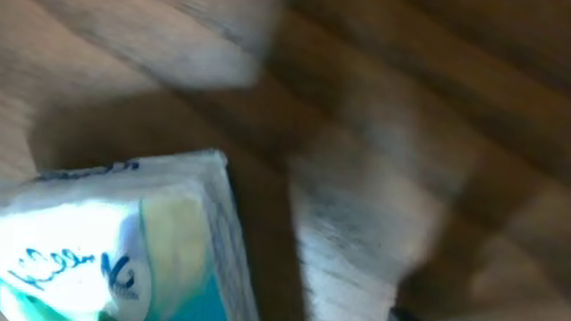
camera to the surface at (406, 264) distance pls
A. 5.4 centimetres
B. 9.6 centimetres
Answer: B.
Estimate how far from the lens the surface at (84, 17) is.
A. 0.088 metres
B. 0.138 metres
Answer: A.
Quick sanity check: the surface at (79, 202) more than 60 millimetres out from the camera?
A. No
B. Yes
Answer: B.
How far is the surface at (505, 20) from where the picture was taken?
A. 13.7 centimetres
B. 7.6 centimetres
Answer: B.
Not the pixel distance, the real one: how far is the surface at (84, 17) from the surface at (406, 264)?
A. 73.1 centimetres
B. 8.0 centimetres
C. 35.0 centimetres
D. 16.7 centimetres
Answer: B.
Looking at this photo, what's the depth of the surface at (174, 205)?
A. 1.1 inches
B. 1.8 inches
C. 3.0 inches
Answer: C.
